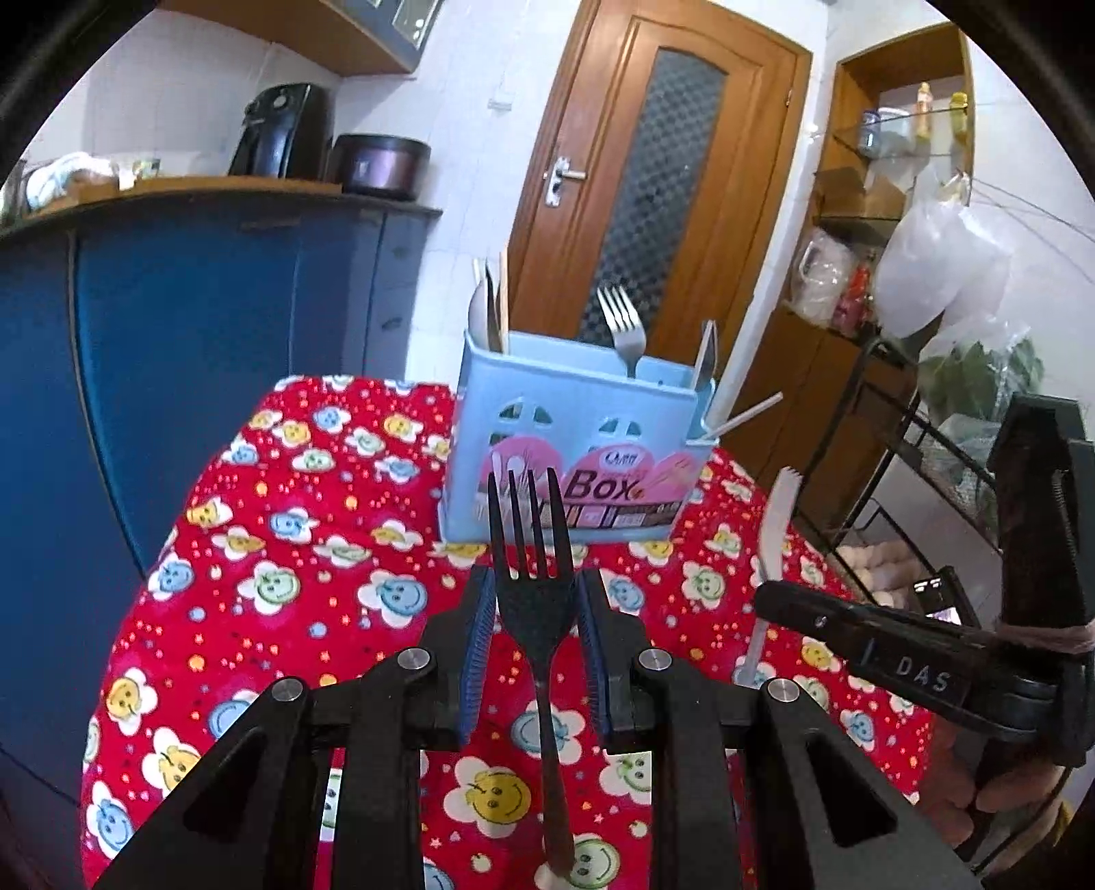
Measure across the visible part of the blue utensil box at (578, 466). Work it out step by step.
Real span ≈ 14.2 cm
Endpoints: (578, 542), (579, 342)
Apparent span = √((579 - 578)² + (542 - 342)²) = 200 px
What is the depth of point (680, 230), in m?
1.210
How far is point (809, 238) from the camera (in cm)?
98.9
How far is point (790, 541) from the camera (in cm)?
36.9
